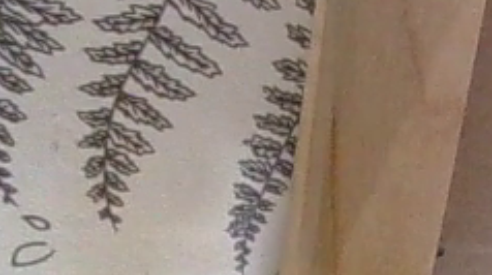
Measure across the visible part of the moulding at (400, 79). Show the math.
True size: about 1.9 cm
Edges: (312, 67), (468, 89)
Size in the image = sqrt((468 - 312)^2 + (89 - 67)^2) = 158 px
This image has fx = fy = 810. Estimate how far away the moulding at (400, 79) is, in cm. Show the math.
Depth = focal length * true size / size in the image = 810 * 1.9 / 158 = 9.7 cm
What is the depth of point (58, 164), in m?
0.096
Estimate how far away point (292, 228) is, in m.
0.106
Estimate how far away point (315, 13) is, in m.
0.098
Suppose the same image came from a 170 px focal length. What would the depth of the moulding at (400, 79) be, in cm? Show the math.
Depth = focal length * true size / size in the image = 170 * 1.9 / 158 = 2.0 cm
